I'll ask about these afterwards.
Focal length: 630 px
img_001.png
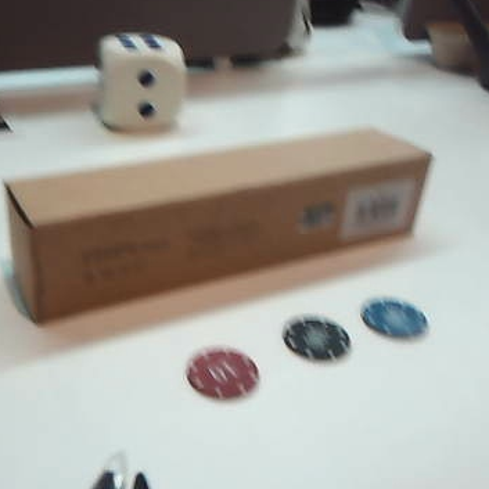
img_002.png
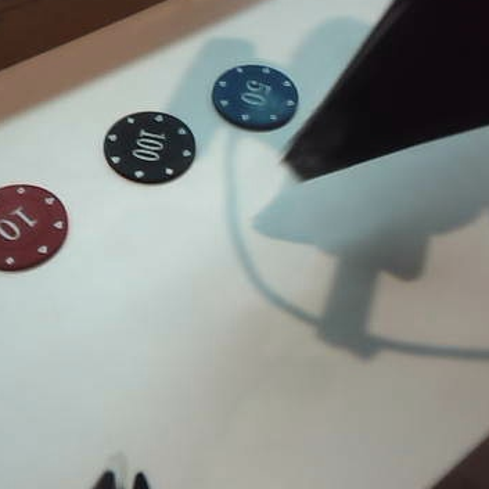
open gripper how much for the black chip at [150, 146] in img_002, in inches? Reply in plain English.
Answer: About 1.5 inches across.
